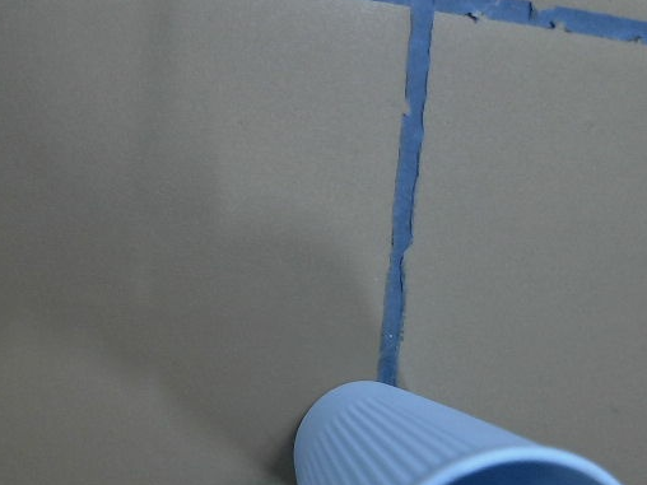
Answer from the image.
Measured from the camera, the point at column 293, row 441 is 9.3 in away.
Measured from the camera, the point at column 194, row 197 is 8.8 in away.
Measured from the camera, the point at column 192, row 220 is 8.8 in away.
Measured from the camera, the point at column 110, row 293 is 8.5 in away.
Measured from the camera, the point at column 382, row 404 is 8.5 in away.
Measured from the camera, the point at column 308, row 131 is 9.1 in away.
